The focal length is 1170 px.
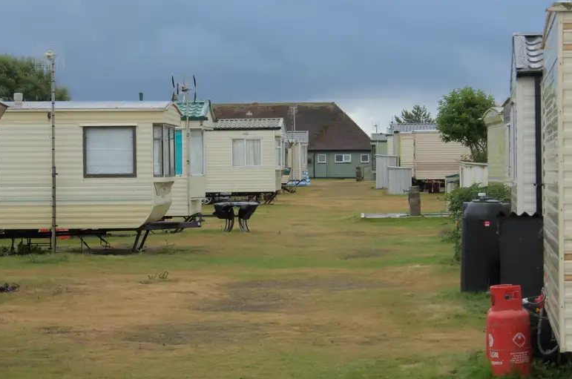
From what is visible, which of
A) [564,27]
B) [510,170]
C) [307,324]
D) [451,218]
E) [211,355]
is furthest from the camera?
[451,218]

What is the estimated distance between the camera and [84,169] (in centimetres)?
2151

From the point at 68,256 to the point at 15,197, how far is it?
1636 mm

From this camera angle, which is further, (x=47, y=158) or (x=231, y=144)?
(x=231, y=144)

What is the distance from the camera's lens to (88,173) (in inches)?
849

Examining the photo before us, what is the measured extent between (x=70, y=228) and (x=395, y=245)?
635 centimetres

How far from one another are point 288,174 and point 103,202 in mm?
35645

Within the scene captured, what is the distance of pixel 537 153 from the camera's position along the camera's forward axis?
14848mm

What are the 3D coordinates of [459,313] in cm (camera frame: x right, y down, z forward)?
(190, 136, 1275)

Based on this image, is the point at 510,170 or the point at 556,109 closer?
the point at 556,109

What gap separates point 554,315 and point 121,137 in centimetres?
1467

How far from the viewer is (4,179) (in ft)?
69.9

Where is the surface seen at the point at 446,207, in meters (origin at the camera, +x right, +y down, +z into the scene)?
(4.81, 0.53, 34.86)

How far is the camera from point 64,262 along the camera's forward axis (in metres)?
19.7

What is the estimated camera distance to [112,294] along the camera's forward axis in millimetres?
15377

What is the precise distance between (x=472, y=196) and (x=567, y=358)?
12812 millimetres

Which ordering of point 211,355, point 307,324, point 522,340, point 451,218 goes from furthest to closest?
point 451,218
point 307,324
point 211,355
point 522,340

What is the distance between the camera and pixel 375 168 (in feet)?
234

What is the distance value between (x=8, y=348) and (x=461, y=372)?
4315 mm

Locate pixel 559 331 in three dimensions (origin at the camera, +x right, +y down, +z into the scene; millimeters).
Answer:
(1780, 929, 7561)

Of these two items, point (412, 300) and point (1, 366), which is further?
point (412, 300)

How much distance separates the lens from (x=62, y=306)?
14035 mm

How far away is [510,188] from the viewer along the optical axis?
62.1 ft
